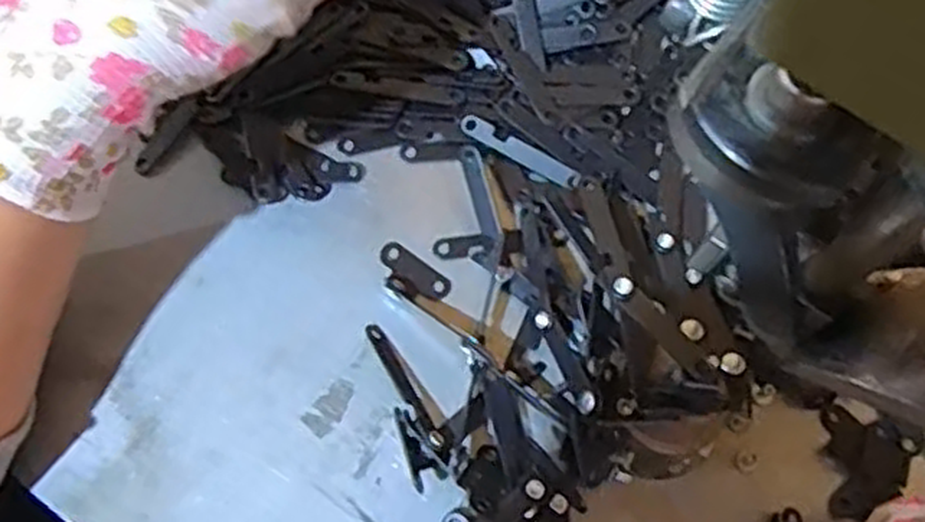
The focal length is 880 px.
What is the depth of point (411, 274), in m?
0.33
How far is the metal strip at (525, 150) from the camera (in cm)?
34.2
